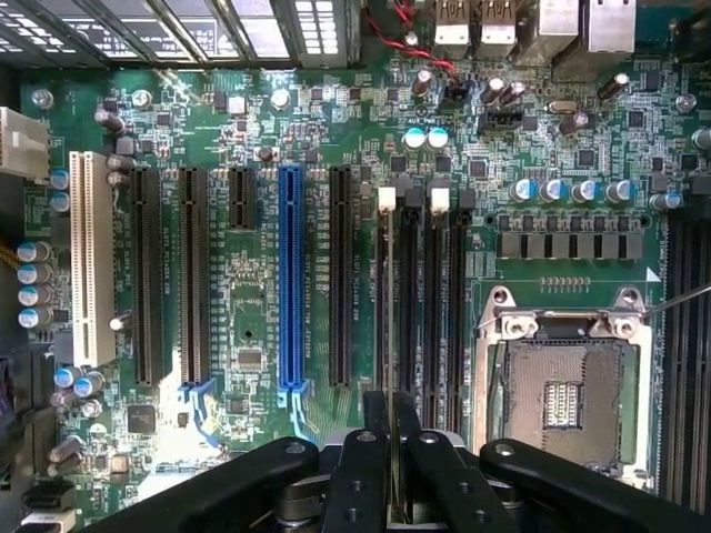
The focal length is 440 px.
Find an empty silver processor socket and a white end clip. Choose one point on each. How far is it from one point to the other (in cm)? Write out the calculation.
Empty silver processor socket: pixel (567, 389), depth ≈ 18.7 cm
White end clip: pixel (386, 200), depth ≈ 16.7 cm
Difference across the image ≈ 11.1 cm
Depth difference = 18.7 - 16.7 = 2.0 cm
Straight-line distance = √(difference across the image² + depth difference²) = √(11.1² + 2.0²) = 11.3 cm
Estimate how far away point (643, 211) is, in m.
0.18
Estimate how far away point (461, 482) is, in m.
0.09
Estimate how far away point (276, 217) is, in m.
0.19
